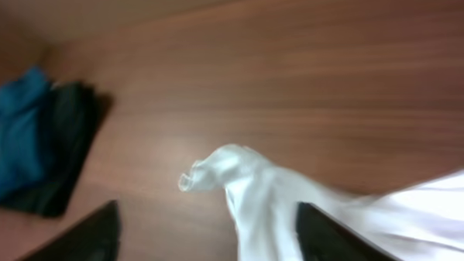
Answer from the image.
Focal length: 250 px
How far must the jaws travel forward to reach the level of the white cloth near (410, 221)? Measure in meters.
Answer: 0.102 meters in the pointing direction.
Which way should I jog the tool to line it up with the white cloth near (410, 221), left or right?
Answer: For the white cloth near (410, 221), it's right.
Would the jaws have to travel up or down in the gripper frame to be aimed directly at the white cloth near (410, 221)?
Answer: Shift down.
